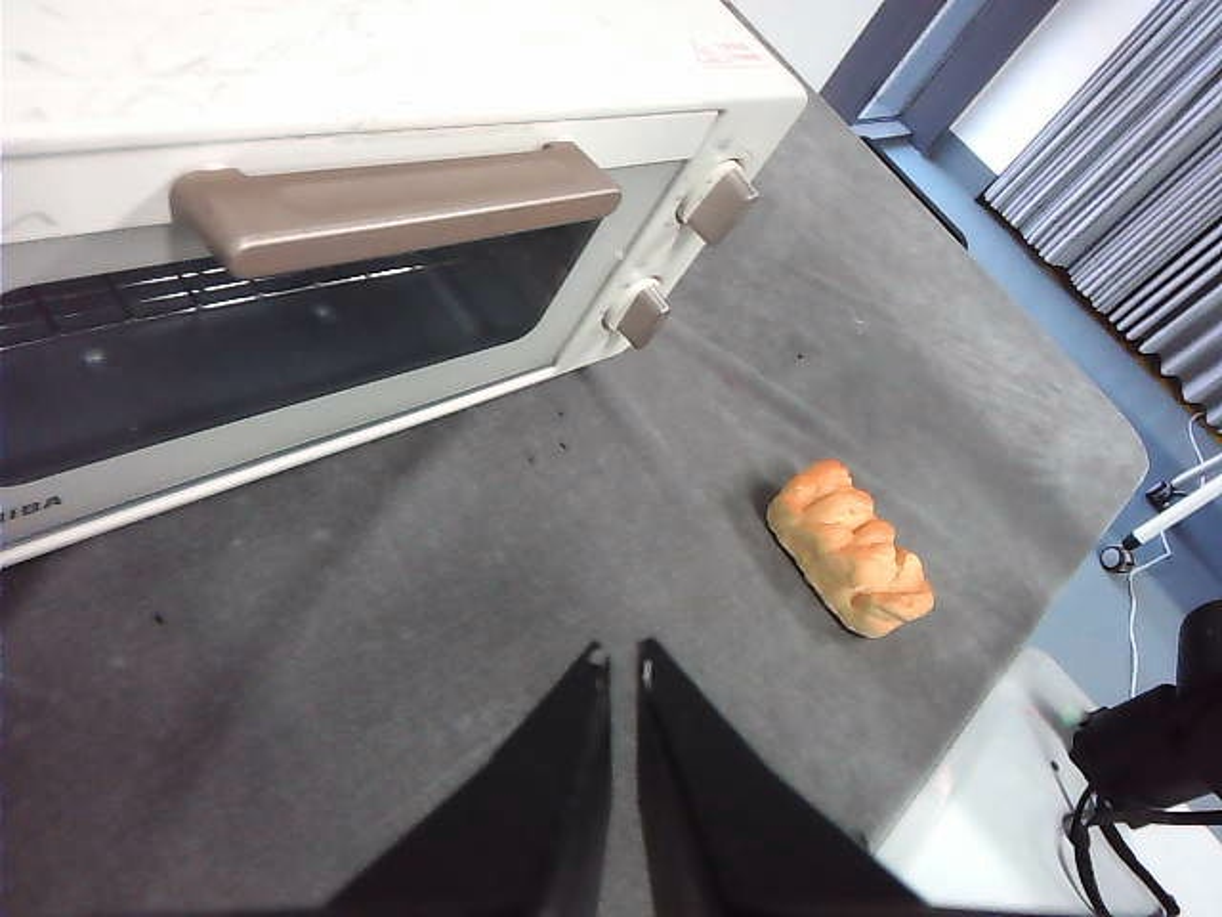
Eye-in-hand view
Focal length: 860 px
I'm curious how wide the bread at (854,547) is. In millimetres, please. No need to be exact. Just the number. 59
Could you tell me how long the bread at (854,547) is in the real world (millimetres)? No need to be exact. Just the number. 103
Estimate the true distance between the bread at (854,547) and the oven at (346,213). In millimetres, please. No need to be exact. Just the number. 350
